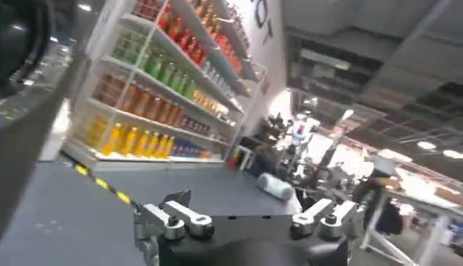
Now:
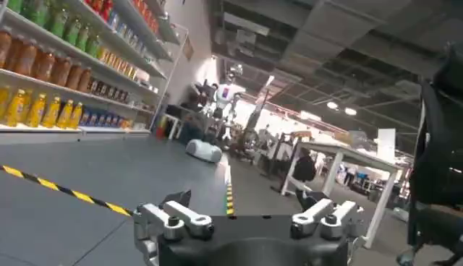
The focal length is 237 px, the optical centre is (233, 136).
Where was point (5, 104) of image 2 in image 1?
[122, 139]
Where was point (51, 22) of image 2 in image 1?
[161, 73]
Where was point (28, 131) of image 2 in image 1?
[133, 160]
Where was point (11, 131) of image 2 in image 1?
[122, 161]
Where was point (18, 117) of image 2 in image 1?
[129, 149]
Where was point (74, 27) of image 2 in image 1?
[177, 75]
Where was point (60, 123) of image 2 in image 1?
[156, 154]
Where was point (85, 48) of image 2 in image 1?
[182, 91]
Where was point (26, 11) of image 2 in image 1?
[147, 68]
